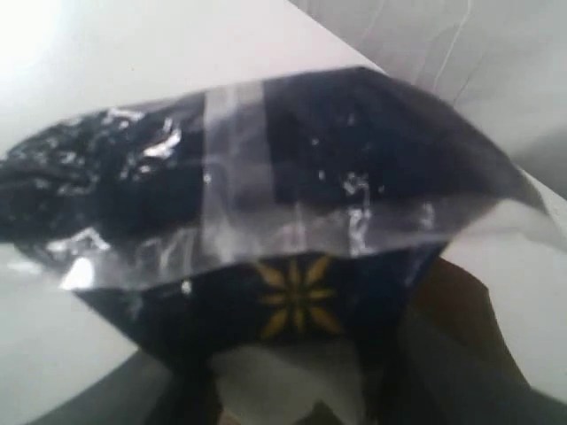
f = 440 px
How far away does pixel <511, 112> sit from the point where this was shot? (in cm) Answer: 68.4cm
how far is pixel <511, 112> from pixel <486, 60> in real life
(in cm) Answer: 8.8cm
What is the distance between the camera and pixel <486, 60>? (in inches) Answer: 26.8in
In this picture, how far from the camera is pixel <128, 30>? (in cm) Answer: 66.0cm
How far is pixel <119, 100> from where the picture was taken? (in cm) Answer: 59.2cm
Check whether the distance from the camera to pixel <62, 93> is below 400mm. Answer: no
